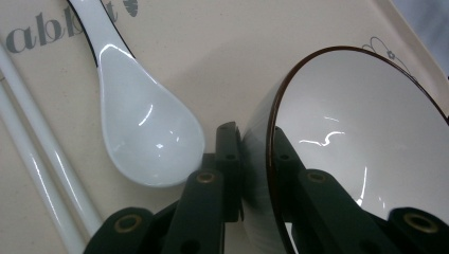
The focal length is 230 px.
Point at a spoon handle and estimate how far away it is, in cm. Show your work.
Pixel: (102, 34)
Endpoints: (86, 33), (111, 22)
Apparent size = √((111 - 86)² + (33 - 22)²) = 27 px
True size ≈ 1.4 cm
Distance = focal length · true size / apparent size = 230 · 1.4 / 27 = 11.9 cm
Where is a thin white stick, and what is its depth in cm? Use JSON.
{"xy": [73, 187], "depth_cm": 9.8}
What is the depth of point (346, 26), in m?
0.222
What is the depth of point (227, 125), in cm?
10.6
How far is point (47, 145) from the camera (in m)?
0.099
